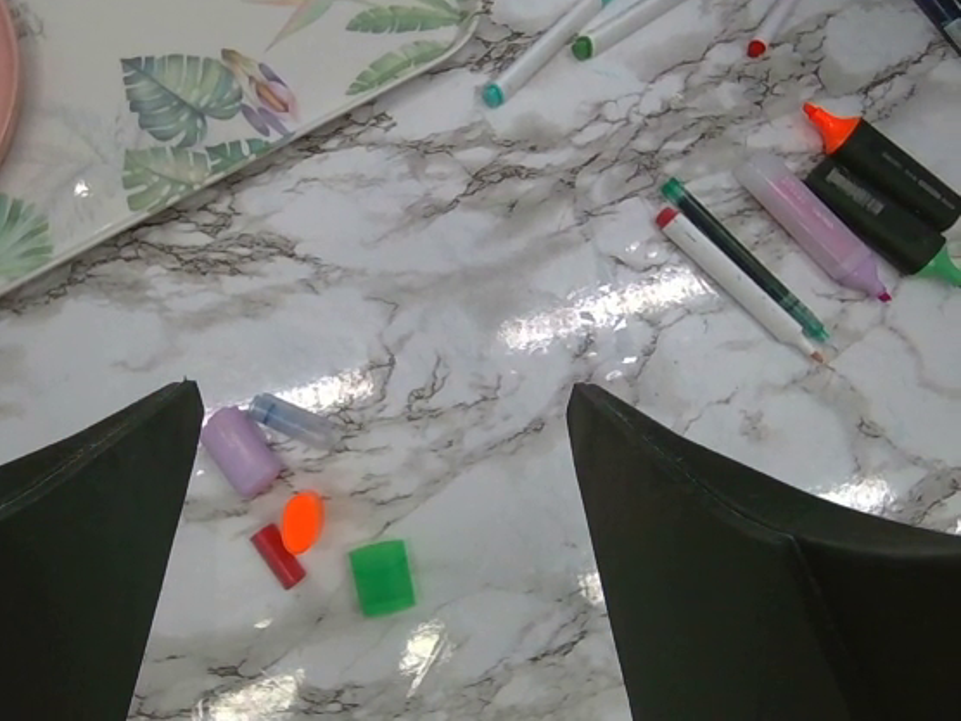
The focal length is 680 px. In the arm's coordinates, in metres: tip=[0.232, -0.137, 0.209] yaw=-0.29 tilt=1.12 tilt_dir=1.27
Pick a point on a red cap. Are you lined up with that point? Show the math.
Red cap: at (282, 564)
Spot straight below the gripper: (389, 448)
Gap right in the image ≈ -0.051 m
Gap up in the image ≈ -0.054 m
Image right, in the arm's axes = (cos(yaw), sin(yaw)) = (cos(-0.29), sin(-0.29)) = (0.958, -0.286)
Image up, in the arm's axes = (-sin(yaw), cos(yaw)) = (0.286, 0.958)
Move = gap right × image right + gap up × image up = -0.051 × (0.958, -0.286) + (-0.054) × (0.286, 0.958) = (-0.064, -0.037) m
Target = tip + move = (0.232, -0.137) + (-0.064, -0.037) = (0.168, -0.174) m
Length of the move = √((-0.064)² + (-0.037)²) = 0.074 m
Lined up (within 0.02 m)? 0.074 ≥ 0.02, so no
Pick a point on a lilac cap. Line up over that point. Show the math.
Lilac cap: at (232, 440)
Spot straight below the gripper: (389, 448)
Gap right in the image ≈ -0.074 m
Gap up in the image ≈ 0.003 m
Image right, in the arm's axes = (cos(yaw), sin(yaw)) = (cos(-0.29), sin(-0.29)) = (0.958, -0.286)
Image up, in the arm's axes = (-sin(yaw), cos(yaw)) = (0.286, 0.958)
Move = gap right × image right + gap up × image up = -0.074 × (0.958, -0.286) + 0.003 × (0.286, 0.958) = (-0.070, 0.024) m
Target = tip + move = (0.232, -0.137) + (-0.070, 0.024) = (0.162, -0.113) m
Length of the move = √((-0.070)² + 0.024²) = 0.074 m
Lined up before the move (within 0.02 m)? 0.074 ≥ 0.02, so no
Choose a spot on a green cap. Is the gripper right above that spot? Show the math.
Green cap: at (379, 566)
Spot straight below the gripper: (389, 448)
Gap right in the image ≈ -0.005 m
Gap up in the image ≈ -0.055 m
Image right, in the arm's axes = (cos(yaw), sin(yaw)) = (cos(-0.29), sin(-0.29)) = (0.958, -0.286)
Image up, in the arm's axes = (-sin(yaw), cos(yaw)) = (0.286, 0.958)
Move = gap right × image right + gap up × image up = -0.005 × (0.958, -0.286) + (-0.055) × (0.286, 0.958) = (-0.021, -0.051) m
Target = tip + move = (0.232, -0.137) + (-0.021, -0.051) = (0.211, -0.188) m
Length of the move = √((-0.021)² + (-0.051)²) = 0.055 m
Lined up (within 0.02 m)? 0.055 ≥ 0.02, so no
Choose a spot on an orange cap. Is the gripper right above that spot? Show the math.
Orange cap: at (301, 523)
Spot straight below the gripper: (389, 448)
Gap right in the image ≈ -0.041 m
Gap up in the image ≈ -0.034 m
Image right, in the arm's axes = (cos(yaw), sin(yaw)) = (cos(-0.29), sin(-0.29)) = (0.958, -0.286)
Image up, in the arm's axes = (-sin(yaw), cos(yaw)) = (0.286, 0.958)
Move = gap right × image right + gap up × image up = -0.041 × (0.958, -0.286) + (-0.034) × (0.286, 0.958) = (-0.049, -0.021) m
Target = tip + move = (0.232, -0.137) + (-0.049, -0.021) = (0.183, -0.158) m
Length of the move = √((-0.049)² + (-0.021)²) = 0.053 m
Lined up (within 0.02 m)? 0.053 ≥ 0.02, so no
